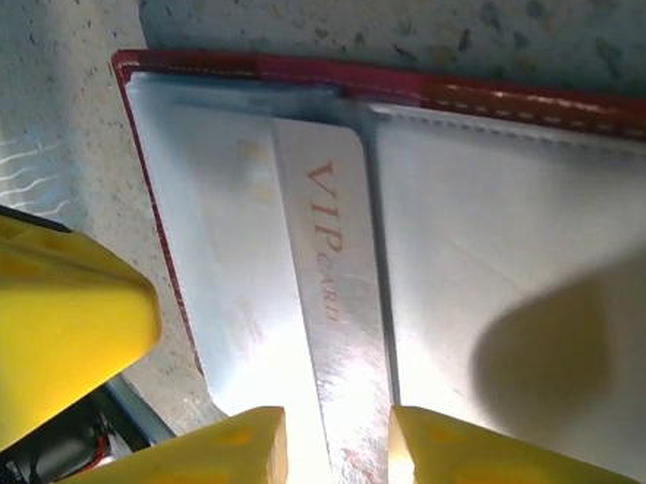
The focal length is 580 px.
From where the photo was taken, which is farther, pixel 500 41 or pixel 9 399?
pixel 9 399

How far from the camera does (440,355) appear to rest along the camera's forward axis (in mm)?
95

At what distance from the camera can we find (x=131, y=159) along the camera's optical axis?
0.599 ft

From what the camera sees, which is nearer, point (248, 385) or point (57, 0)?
point (248, 385)

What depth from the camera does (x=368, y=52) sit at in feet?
0.280

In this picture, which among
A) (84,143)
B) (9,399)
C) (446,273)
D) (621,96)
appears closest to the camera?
(621,96)

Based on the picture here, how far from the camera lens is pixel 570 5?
0.060m

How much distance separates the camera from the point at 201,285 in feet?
0.503

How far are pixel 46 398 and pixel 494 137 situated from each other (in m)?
0.099

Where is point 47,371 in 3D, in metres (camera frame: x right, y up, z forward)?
(-0.055, -0.026, 0.114)

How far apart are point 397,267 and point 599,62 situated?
45 millimetres

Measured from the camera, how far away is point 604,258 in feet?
0.219

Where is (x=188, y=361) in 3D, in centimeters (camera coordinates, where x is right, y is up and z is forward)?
(-5.2, -4.6, 22.2)

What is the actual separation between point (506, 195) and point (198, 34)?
0.258ft

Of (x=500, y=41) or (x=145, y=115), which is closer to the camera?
(x=500, y=41)

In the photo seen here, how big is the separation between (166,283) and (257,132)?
0.116m

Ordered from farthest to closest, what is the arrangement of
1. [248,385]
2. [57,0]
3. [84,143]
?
[84,143] > [57,0] > [248,385]

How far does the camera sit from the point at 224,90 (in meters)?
0.107

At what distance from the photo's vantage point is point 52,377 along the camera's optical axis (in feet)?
0.378

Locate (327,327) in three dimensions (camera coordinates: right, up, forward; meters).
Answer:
(0.001, -0.017, 0.115)

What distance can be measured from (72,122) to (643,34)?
20.6 centimetres

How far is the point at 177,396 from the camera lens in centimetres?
25.9

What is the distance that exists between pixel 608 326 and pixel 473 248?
20 millimetres
